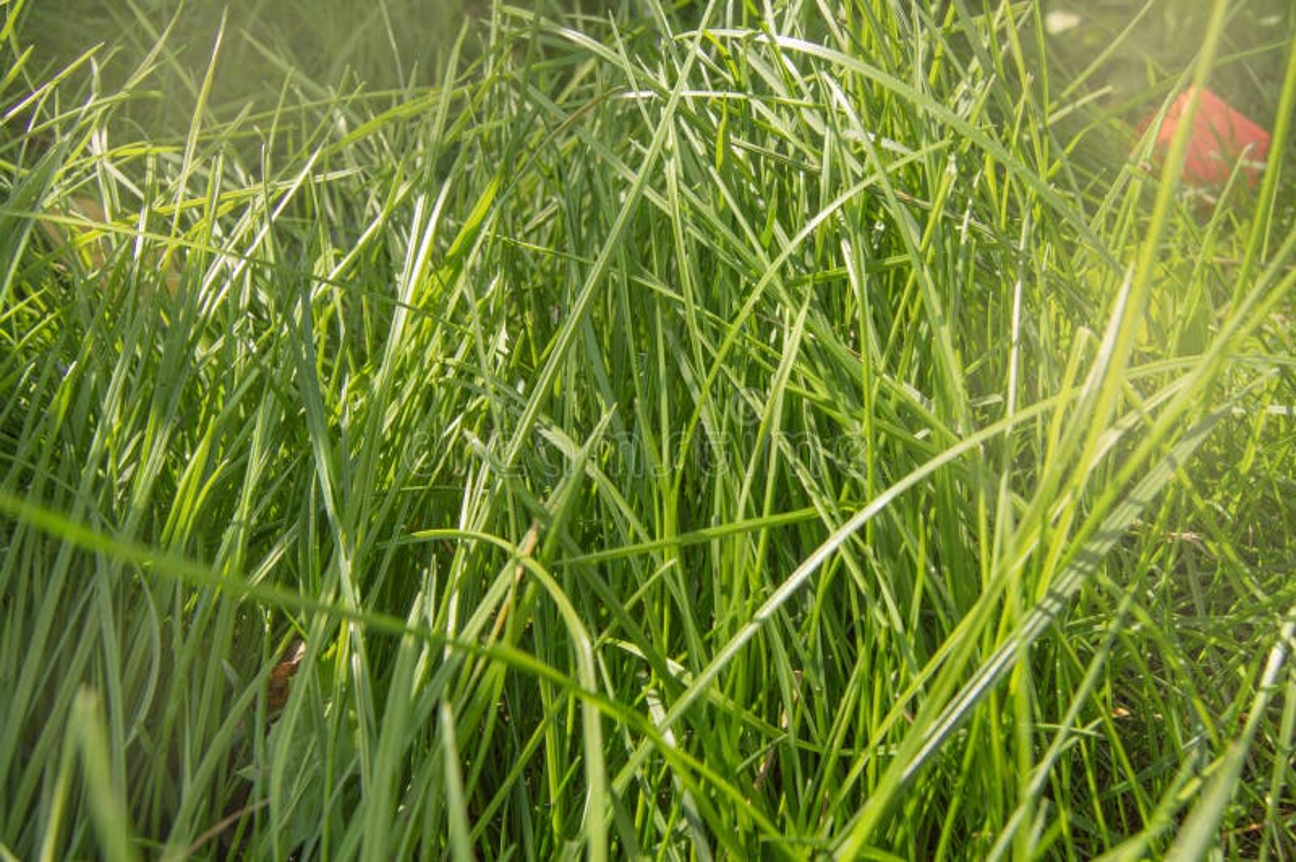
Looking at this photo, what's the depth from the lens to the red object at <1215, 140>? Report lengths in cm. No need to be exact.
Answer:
Around 81 centimeters
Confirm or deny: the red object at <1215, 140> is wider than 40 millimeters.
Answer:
Yes
